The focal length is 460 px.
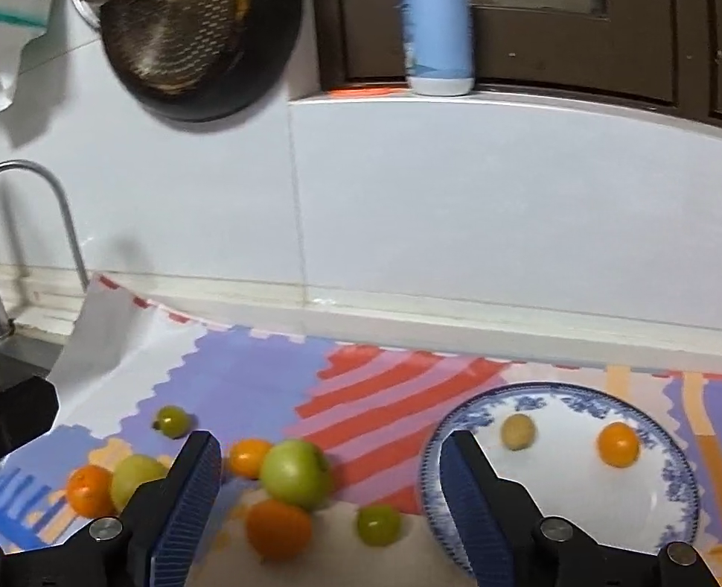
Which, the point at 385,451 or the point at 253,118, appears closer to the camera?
the point at 385,451

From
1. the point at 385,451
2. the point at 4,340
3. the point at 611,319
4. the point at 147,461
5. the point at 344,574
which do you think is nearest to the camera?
the point at 344,574

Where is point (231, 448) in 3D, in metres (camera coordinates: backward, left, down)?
(-0.314, 0.094, 0.113)

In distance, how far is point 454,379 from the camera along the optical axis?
1.358 feet

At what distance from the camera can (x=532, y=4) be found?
357mm

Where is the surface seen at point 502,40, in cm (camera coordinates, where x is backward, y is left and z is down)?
(-37.4, -13.7, -24.0)

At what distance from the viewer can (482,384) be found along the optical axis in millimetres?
403

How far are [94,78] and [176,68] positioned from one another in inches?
6.27

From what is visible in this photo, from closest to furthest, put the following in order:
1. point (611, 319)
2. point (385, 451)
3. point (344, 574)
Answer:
1. point (344, 574)
2. point (385, 451)
3. point (611, 319)

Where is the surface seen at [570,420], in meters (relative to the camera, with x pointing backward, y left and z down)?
(-0.348, -0.178, 0.104)

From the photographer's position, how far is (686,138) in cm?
30.2

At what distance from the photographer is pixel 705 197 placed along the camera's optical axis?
317 mm

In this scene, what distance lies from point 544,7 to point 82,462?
588 millimetres

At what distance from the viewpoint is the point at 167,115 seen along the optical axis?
407 mm

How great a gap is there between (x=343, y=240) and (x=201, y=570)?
1.020 feet

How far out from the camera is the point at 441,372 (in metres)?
0.423

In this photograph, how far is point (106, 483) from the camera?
268 mm

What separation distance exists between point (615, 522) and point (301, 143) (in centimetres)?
40.2

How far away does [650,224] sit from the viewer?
346mm

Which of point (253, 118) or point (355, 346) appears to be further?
point (355, 346)

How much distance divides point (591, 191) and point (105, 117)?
506 millimetres

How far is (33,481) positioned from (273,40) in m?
0.426

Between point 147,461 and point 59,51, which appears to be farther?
point 59,51
